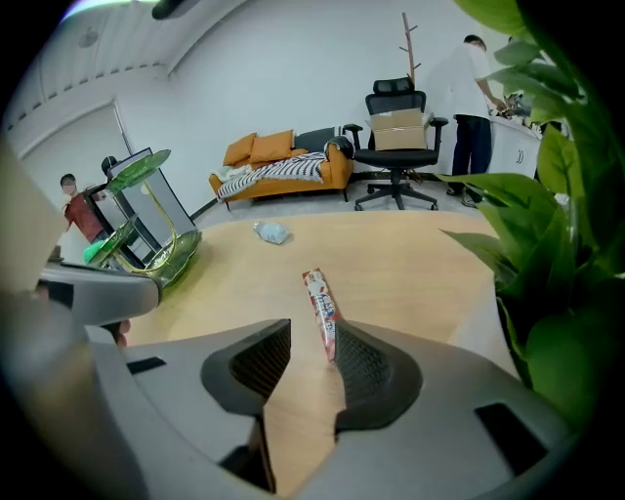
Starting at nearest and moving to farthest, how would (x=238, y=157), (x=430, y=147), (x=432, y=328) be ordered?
(x=432, y=328)
(x=430, y=147)
(x=238, y=157)

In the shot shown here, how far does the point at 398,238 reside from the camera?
22.7cm

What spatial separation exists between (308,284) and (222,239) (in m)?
0.304

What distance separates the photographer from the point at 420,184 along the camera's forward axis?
1.302m

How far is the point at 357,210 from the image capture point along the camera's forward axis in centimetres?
112.6

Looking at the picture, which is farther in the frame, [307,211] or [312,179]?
[307,211]

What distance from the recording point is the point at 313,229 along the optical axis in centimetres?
30.0

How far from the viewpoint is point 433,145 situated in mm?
699

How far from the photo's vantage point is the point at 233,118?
1.530 m

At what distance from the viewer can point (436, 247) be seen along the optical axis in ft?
0.638

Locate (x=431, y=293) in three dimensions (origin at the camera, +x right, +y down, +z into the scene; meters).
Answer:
(0.148, 0.055, 0.149)

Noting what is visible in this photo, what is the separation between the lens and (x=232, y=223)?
0.432 m

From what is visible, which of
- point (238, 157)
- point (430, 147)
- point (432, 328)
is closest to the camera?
point (432, 328)

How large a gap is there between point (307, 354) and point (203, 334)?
6.28 inches

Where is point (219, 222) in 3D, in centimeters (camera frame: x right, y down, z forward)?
(-121.0, -35.3, 178.0)

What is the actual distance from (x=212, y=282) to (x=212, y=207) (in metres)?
2.893

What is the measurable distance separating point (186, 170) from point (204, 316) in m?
3.046

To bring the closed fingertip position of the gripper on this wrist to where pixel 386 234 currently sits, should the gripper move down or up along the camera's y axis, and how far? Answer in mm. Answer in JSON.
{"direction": "up", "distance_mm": 77}

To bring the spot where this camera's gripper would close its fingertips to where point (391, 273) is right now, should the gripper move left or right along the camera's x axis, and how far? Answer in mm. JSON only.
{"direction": "right", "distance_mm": 116}

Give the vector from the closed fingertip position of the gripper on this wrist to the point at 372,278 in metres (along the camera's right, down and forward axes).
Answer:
(0.089, -0.013, 0.080)

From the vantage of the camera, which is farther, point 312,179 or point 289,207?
point 289,207

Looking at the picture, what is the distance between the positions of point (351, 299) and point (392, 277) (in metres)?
0.063

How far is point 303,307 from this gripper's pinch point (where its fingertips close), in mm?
77

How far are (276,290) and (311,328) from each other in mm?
77

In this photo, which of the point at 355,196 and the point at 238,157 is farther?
the point at 238,157

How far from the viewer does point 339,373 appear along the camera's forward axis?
11.7 cm

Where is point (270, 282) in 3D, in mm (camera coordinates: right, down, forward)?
(-62, 53, 222)
